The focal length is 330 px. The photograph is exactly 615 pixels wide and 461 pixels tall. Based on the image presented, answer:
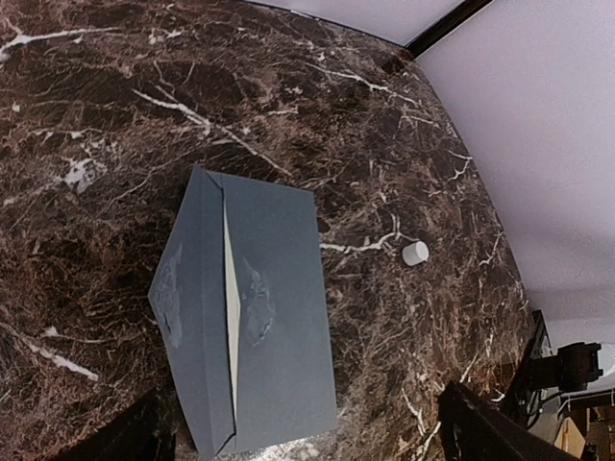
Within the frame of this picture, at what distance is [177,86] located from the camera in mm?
274

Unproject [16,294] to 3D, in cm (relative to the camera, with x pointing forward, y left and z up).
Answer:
(15.2, 17.8, -3.9)

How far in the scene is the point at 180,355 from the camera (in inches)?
7.93

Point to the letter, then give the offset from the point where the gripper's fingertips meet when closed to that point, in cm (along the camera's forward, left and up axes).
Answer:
(231, 288), offset (15.0, 5.4, 1.1)

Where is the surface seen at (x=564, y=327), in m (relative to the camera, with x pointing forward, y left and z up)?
(0.596, -0.642, -0.230)

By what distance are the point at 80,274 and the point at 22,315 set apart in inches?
1.95

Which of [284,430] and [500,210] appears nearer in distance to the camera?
[284,430]

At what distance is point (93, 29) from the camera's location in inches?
9.33

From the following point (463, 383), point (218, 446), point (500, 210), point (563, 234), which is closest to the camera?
point (218, 446)

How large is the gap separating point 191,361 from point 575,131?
78.0 cm

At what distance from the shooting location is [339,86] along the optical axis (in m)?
0.424

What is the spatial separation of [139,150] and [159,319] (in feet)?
0.444

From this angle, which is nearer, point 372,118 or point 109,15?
point 109,15

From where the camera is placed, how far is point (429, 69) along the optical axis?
0.732 metres

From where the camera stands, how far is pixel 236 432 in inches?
8.01

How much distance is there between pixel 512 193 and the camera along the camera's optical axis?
2.125 ft

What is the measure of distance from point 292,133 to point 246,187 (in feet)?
0.326

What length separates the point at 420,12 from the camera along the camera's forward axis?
0.594 meters
